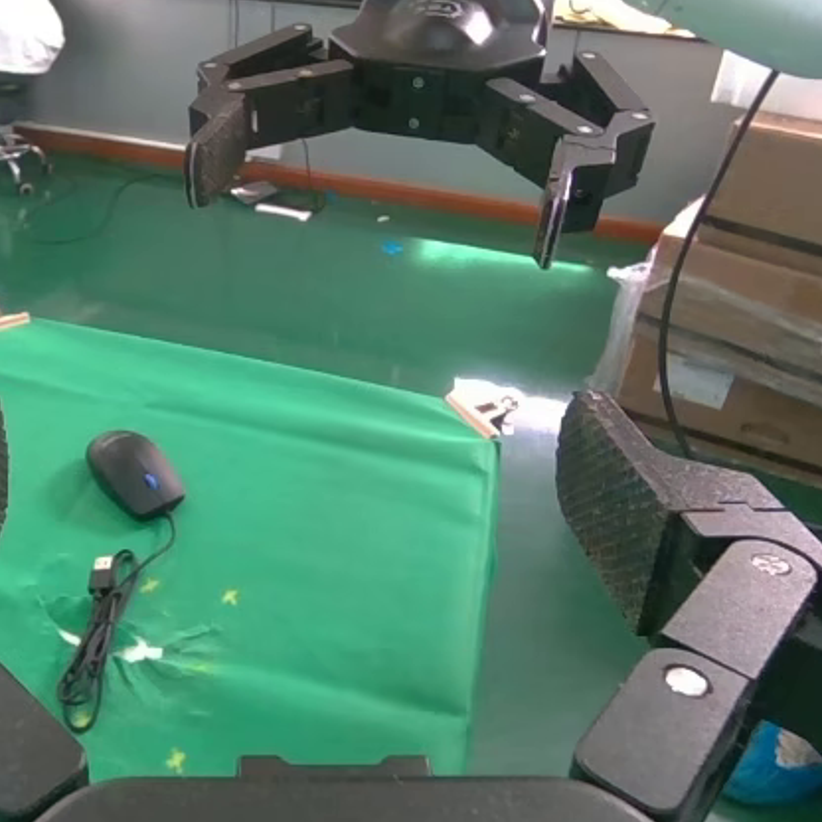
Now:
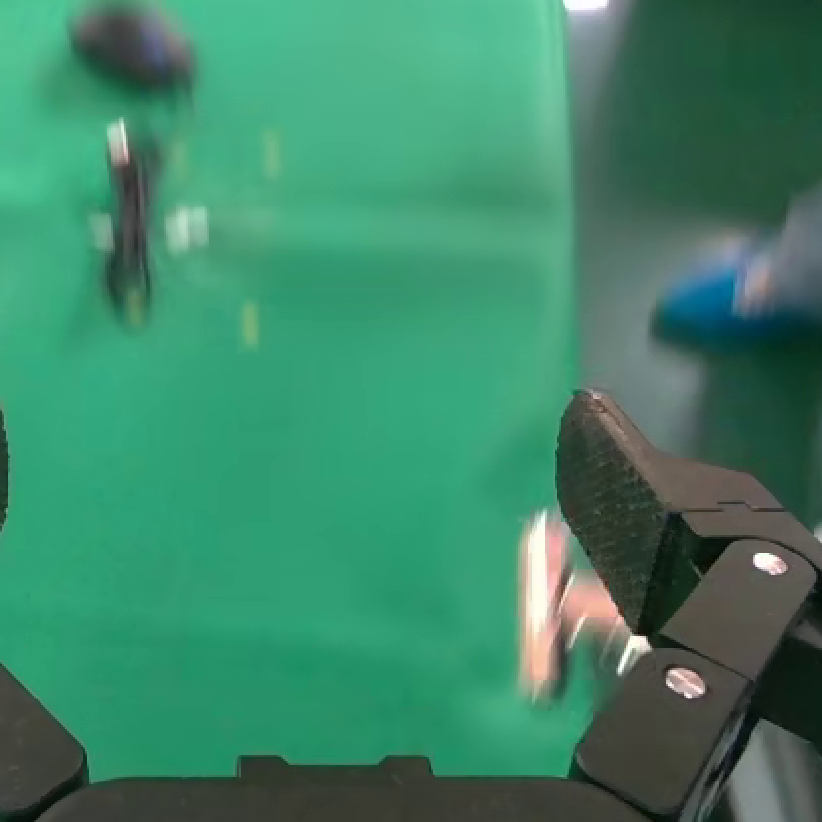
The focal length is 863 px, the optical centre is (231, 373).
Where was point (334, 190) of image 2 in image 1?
[275, 635]
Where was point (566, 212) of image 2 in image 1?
[468, 698]
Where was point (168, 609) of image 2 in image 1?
out of view
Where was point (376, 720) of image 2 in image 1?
out of view
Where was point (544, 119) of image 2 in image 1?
[463, 605]
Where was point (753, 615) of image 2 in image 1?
on the gripper
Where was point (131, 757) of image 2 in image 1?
out of view
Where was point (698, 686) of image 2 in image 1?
on the gripper
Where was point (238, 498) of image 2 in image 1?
out of view
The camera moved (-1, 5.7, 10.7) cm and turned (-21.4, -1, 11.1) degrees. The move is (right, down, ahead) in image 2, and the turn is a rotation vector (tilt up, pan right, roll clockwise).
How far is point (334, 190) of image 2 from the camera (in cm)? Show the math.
Match in image 1: (275, 635)
Lens distortion: small
Corrected for the turn = (275, 635) rotated by (21.4, 1, -11.1) degrees = (305, 293)
Shift in y = 293 − 190 = 103 px
Pixels from centre = 293 − 373 = -80 px
Depth = (focal length × move down − pixels from centre × move ahead) / shift = (863 × 5.7 − (-80) × 10.7) / 103 = (4919.1 − (-856)) / 103 = 5775.1 / 103 = 56.1 cm
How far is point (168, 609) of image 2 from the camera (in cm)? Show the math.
Match in image 1: out of view, so can't triangulate
Depth ≈ 41.0 cm
